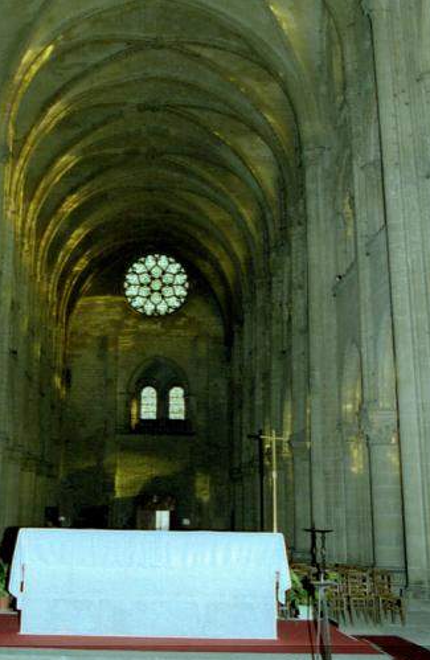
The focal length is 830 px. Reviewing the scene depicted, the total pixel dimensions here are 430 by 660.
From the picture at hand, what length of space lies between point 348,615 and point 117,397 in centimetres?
3114

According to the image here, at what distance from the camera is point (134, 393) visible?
1699 inches

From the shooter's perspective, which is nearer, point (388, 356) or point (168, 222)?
point (388, 356)

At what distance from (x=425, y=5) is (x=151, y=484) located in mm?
31200

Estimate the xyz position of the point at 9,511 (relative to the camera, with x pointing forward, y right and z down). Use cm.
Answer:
(2804, -682, 599)

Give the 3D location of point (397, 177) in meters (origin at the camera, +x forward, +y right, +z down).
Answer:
(14.27, 3.13, -2.61)

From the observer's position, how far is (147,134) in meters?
32.8

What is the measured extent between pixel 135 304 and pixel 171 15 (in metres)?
20.6

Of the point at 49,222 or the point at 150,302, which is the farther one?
the point at 150,302

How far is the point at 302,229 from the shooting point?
83.9ft

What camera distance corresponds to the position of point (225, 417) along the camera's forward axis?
42785 millimetres

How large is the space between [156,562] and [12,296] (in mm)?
19132

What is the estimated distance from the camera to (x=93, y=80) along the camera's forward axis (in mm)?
27535

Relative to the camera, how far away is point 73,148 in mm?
31248

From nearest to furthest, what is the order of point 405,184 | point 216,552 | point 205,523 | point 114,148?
1. point 216,552
2. point 405,184
3. point 114,148
4. point 205,523

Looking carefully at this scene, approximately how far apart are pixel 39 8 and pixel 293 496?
633 inches

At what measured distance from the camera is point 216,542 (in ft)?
28.3

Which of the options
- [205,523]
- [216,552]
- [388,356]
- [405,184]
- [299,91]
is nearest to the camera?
[216,552]

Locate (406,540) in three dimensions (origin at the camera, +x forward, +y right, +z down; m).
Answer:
(13.50, 2.97, 3.24)

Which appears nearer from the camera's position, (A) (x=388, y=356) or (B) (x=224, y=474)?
(A) (x=388, y=356)

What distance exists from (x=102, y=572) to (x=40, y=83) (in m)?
20.8

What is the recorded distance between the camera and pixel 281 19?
22440mm

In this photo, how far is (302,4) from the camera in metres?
22.2
